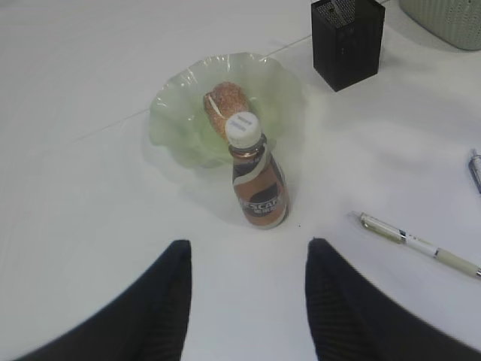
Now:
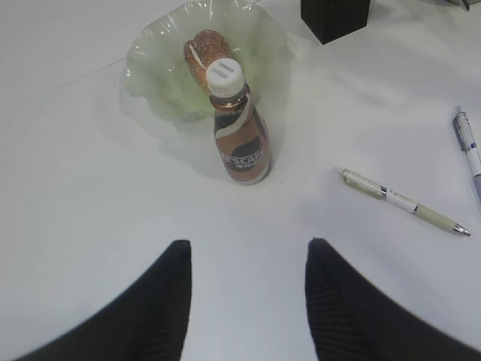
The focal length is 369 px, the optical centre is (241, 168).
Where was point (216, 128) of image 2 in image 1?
[235, 176]
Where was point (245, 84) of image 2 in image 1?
[262, 135]
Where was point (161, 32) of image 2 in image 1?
[182, 84]
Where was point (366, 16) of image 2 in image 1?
[377, 64]
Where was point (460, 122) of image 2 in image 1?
[476, 164]
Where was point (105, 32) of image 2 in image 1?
[130, 85]
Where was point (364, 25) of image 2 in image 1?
[375, 72]
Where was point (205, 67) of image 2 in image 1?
[223, 116]
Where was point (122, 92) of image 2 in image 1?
[144, 141]
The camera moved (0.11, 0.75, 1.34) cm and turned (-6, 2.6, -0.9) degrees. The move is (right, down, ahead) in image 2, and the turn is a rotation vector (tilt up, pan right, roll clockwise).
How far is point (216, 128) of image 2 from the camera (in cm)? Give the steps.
Match in image 1: (235, 176)
Lens distortion: small
Without the rotation = (235, 176) rotated by (6, -2.6, 0.9) degrees = (218, 137)
Parallax in y = 137 - 128 = 9 px, too small to triangulate
Depth ≈ 36.7 cm
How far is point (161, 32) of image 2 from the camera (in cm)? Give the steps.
Match in image 1: (182, 84)
Lens distortion: small
Without the rotation = (182, 84) rotated by (6, -2.6, 0.9) degrees = (164, 40)
Parallax in y = 40 - 32 = 8 px, too small to triangulate
Depth ≈ 53.4 cm
